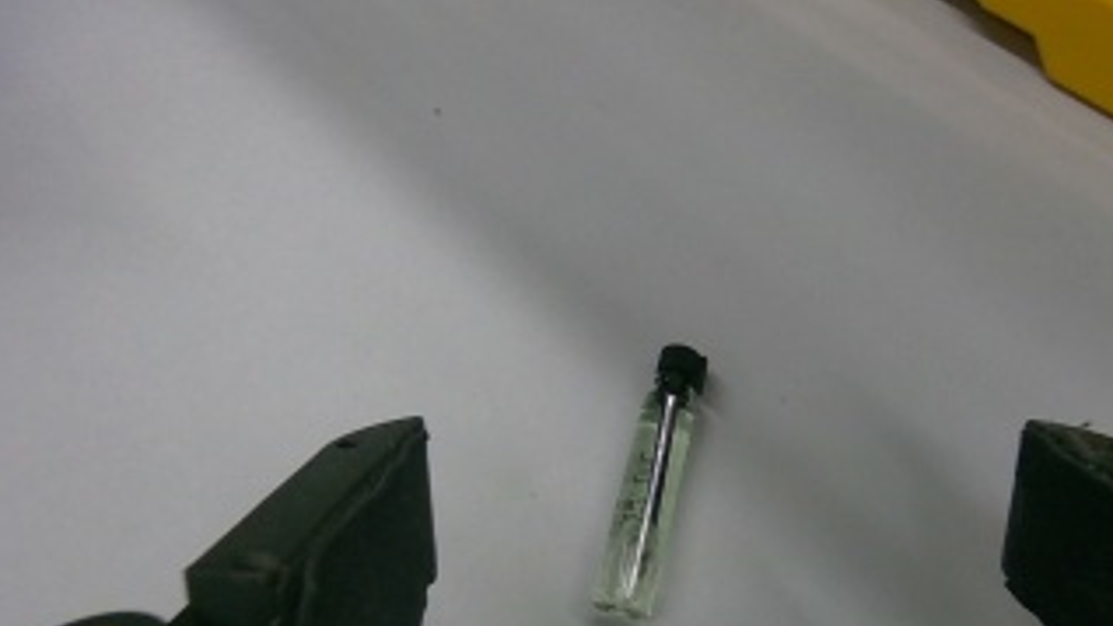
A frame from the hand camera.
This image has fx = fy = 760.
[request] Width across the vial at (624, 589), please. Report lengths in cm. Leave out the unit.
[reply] 1.0
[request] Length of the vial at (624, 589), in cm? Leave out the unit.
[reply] 5.1
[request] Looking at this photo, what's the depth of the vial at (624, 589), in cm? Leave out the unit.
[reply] 12.9
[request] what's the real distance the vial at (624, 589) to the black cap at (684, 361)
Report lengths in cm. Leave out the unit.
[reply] 4.4
